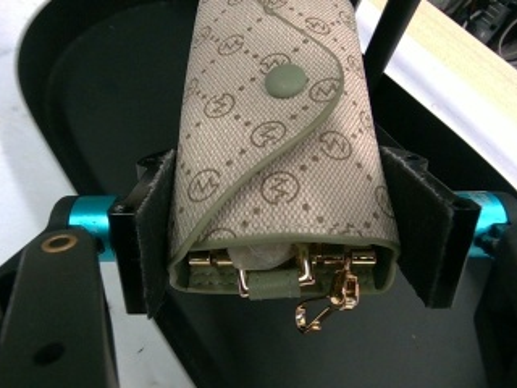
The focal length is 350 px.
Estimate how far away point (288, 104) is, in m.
0.091
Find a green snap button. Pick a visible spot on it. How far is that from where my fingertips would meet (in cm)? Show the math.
Where the fingertips would meet: pixel (277, 214), depth ~ 11.2 cm
Green snap button: pixel (286, 78), depth ~ 9.3 cm
Ahead = object depth - fingertip depth = 9.3 - 11.2 = -1.9 cm
Right of the fingertips ~ 0.1 cm
Down from the fingertips ~ -3.7 cm
Distance = sqrt(ahead**2 + right**2 + down**2) = sqrt((-1.9)**2 + 0.1**2 + (-3.7)**2) = 4.2 cm
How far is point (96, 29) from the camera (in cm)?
21.9
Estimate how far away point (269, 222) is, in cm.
8.0
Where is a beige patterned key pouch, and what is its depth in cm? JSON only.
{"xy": [281, 214], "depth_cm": 8.0}
